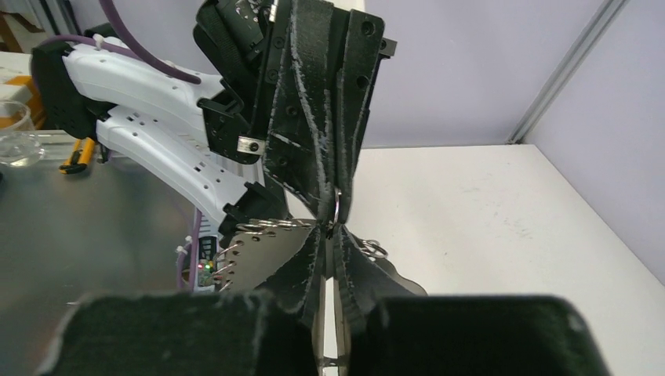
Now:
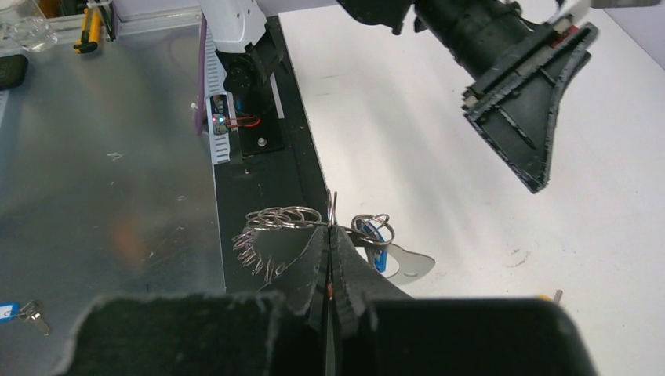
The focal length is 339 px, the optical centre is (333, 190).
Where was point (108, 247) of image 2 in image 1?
out of view
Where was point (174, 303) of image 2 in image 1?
on the gripper
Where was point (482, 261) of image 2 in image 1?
out of view
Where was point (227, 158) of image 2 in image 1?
hidden
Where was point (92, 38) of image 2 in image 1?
[82, 160]
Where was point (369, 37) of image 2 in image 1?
[365, 186]
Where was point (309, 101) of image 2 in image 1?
hidden
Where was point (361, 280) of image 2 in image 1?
on the gripper
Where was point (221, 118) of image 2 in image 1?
[208, 265]
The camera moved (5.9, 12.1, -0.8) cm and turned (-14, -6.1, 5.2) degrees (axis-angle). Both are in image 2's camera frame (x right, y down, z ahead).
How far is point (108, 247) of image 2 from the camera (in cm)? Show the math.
In image 1: out of view, so can't triangulate
Depth ~ 46.8 cm
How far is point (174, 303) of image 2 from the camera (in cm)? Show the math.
In image 1: it moves with the camera, so can't triangulate
Depth ~ 3.3 cm
